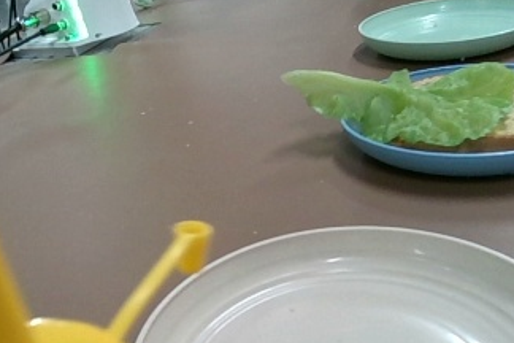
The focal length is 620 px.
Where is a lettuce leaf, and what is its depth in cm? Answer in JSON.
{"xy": [448, 111], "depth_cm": 44.8}
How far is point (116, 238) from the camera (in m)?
0.444
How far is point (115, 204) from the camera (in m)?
0.494
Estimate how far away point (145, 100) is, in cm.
71.6
